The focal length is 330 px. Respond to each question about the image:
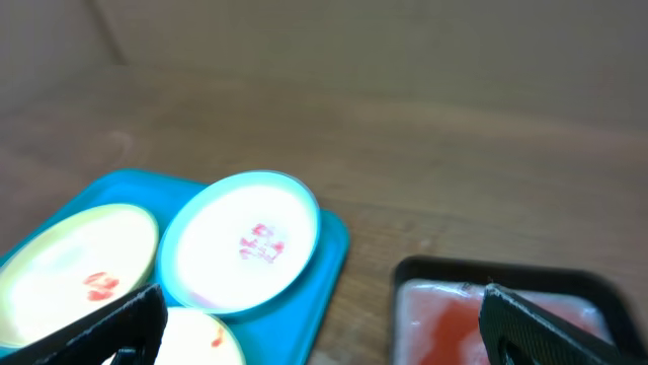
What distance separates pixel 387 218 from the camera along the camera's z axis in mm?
406

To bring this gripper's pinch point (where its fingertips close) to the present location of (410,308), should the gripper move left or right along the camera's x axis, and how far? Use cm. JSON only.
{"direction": "right", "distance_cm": 8.6}

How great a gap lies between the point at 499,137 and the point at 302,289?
374mm

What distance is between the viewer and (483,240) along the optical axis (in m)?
0.366

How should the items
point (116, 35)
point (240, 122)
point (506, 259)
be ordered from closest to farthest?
point (506, 259)
point (240, 122)
point (116, 35)

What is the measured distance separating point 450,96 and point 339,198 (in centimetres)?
29.0

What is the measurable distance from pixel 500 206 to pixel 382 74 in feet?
1.057

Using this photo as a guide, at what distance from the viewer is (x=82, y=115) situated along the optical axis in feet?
2.402

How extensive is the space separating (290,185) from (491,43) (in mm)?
371

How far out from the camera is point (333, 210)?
427 mm

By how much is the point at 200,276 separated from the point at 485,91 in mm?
507

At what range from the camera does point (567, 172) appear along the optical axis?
0.425 m

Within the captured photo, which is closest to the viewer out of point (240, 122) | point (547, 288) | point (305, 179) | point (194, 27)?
point (547, 288)

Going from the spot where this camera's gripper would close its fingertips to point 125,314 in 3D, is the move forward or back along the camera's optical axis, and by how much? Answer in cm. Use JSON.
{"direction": "back", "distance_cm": 1.9}

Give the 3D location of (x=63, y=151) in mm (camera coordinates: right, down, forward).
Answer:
(-496, -56, 625)

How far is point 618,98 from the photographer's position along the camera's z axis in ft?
1.512

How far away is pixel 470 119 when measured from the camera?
539 mm

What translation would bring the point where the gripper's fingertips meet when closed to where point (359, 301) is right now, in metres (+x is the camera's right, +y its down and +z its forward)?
(0.039, 0.087, 0.236)

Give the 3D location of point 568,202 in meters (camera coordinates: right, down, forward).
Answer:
(0.297, 0.026, 0.390)

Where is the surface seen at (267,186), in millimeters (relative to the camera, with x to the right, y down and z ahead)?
(-70, 7, 432)

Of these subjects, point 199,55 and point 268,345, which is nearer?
point 268,345

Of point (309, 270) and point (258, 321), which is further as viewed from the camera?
point (309, 270)

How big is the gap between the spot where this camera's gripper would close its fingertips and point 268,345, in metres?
0.250

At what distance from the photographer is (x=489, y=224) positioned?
0.381 m

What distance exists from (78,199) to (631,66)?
0.794 metres

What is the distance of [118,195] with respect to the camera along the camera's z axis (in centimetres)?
49.7

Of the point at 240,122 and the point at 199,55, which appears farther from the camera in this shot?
the point at 199,55
